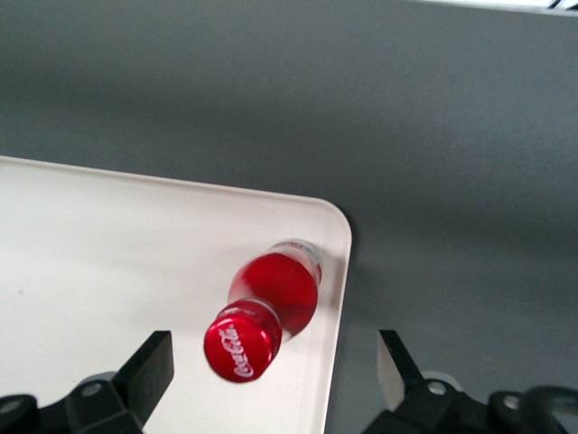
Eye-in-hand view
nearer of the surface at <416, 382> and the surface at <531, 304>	The surface at <416, 382>
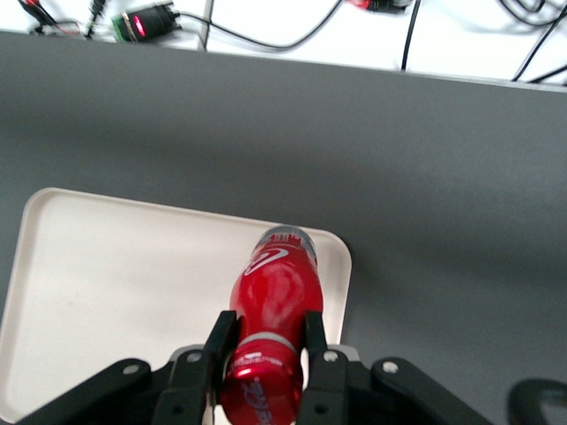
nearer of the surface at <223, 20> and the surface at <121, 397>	The surface at <121, 397>
